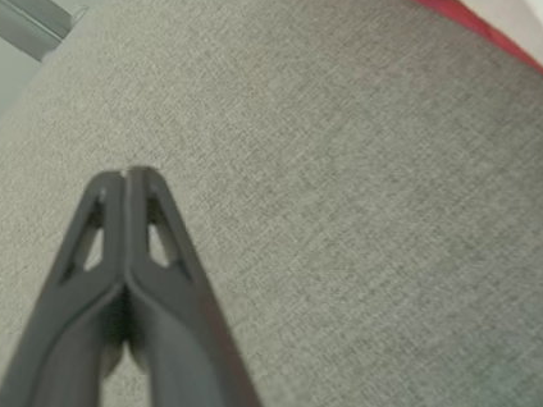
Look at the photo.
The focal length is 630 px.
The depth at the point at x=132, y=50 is 297 mm.
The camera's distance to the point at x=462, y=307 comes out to 165 mm.
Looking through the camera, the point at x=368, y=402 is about 169 mm away.
